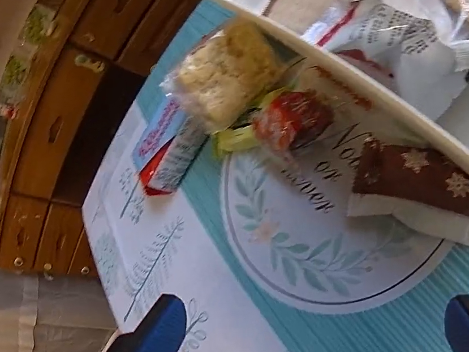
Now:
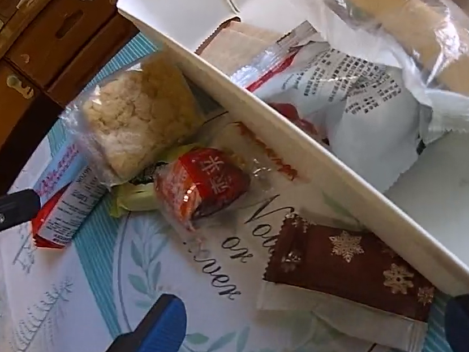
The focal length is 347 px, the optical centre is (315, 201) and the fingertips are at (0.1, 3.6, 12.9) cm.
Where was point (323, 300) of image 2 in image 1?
[400, 205]
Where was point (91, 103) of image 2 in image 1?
[185, 69]
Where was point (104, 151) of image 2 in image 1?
[204, 106]
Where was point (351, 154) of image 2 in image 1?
[410, 87]
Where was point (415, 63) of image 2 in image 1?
[449, 14]
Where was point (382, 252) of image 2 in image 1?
[444, 164]
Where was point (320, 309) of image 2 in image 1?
[398, 212]
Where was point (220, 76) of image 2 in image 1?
[290, 34]
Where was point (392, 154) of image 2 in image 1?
[443, 85]
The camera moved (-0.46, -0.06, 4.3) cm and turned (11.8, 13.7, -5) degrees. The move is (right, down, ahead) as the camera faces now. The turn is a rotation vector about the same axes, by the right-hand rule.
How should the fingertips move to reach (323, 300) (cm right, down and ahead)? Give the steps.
Match in image 1: (400, 205)
Lens distortion: too large to triangulate
Estimated depth ≈ 15.4 cm
Right of the camera = (x − centre x) × depth ÷ focal length = (323 − 315) × 15.4 ÷ 347 = 0.4 cm
Down from the camera = (y − centre y) × depth ÷ focal length = (300 − 201) × 15.4 ÷ 347 = 4.4 cm
Offset = (right, down, depth) − fingertips = (0.4, 4.4, 15.4) − (0.1, 3.6, 12.9) = (0.3, 0.8, 2.5) cm
Would closing now pinch that exact spot? no
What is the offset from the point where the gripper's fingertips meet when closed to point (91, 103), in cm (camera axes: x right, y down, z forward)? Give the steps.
Match in image 1: (185, 69)
Lens distortion: too large to triangulate
Estimated depth ≈ 17.7 cm
Right of the camera ≈ -13.9 cm
Down from the camera ≈ -6.1 cm
Offset = (right, down, depth) − fingertips = (-13.9, -6.1, 17.7) − (0.1, 3.6, 12.9) = (-14.0, -9.7, 4.8) cm
Would closing now pinch that exact spot? no
